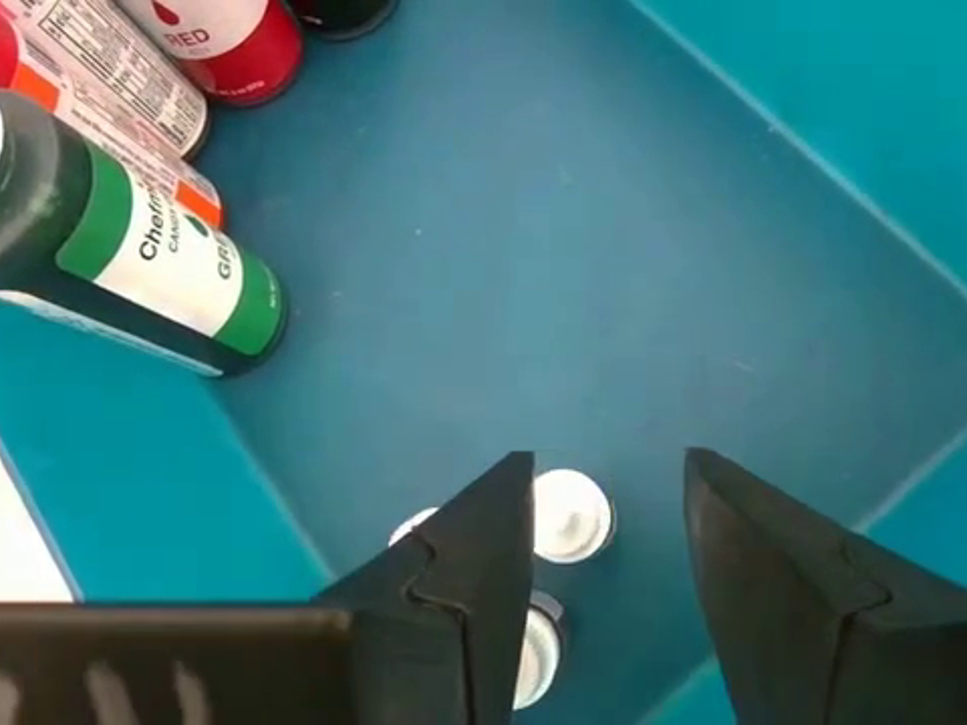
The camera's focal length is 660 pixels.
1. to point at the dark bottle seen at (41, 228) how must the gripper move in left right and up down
left by 3.8 inches, up by 1.6 inches
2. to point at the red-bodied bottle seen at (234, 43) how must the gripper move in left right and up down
left by 3.8 inches, up by 3.1 inches
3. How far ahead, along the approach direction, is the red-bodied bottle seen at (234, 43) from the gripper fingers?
approx. 3.9 inches
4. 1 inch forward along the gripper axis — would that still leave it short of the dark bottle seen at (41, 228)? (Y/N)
N
